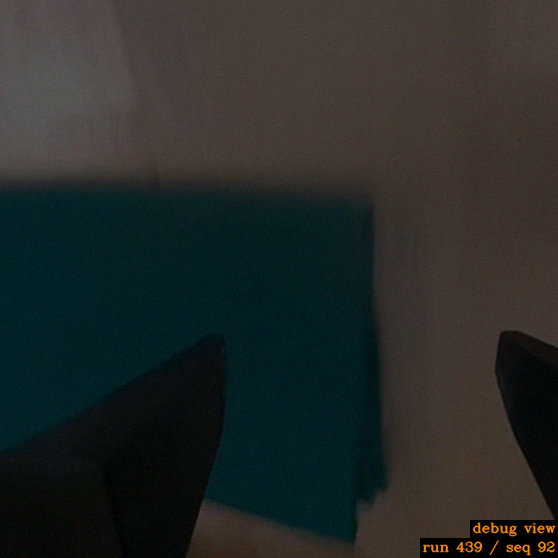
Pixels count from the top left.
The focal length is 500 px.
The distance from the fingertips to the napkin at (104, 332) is 11.5 centimetres.
